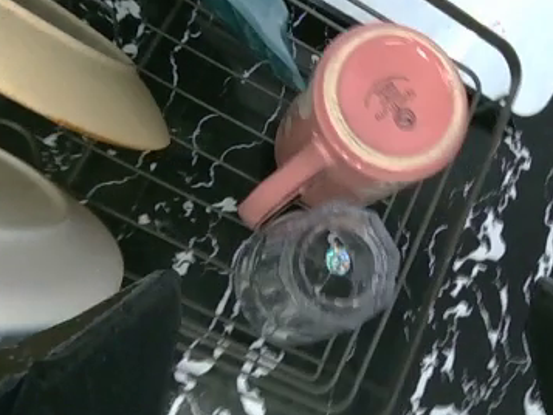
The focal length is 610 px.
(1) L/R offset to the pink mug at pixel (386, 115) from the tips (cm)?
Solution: 1.9 centimetres right
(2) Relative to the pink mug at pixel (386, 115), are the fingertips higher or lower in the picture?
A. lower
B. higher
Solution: A
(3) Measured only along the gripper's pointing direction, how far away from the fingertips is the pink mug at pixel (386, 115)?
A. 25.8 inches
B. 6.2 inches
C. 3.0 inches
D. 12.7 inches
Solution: B
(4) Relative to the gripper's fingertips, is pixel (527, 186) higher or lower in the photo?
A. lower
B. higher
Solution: B
